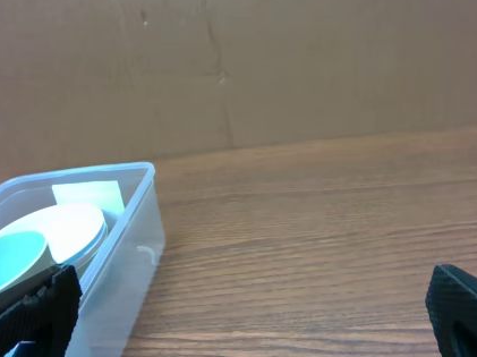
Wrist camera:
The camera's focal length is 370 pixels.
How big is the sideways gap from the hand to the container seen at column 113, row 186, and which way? 0.155 meters left
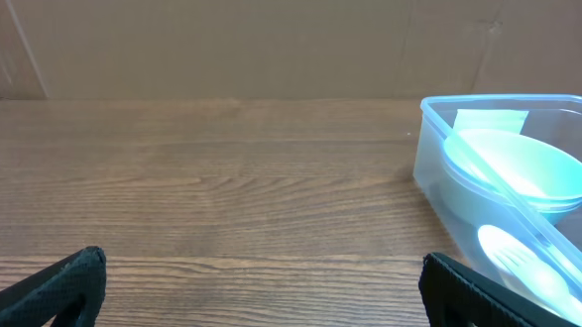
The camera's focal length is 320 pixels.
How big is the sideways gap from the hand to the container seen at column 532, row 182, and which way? 0.281 meters right
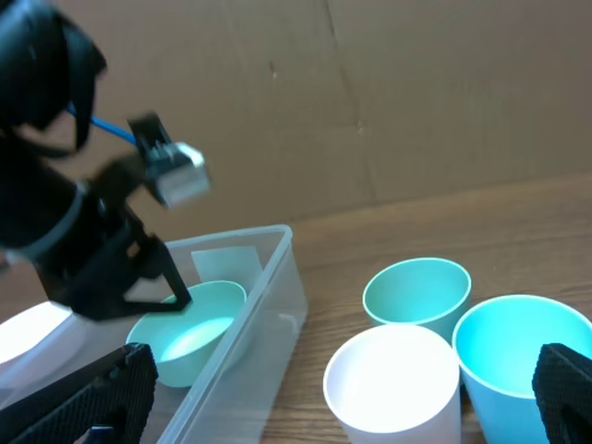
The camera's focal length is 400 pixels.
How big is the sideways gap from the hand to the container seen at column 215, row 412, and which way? 0.078 meters left
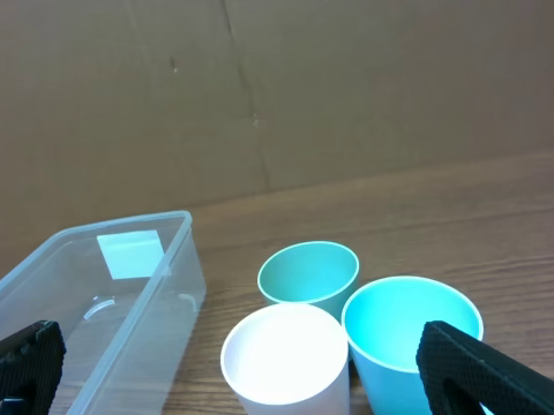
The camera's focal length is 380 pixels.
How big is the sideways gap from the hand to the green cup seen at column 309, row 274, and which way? 0.064 meters right
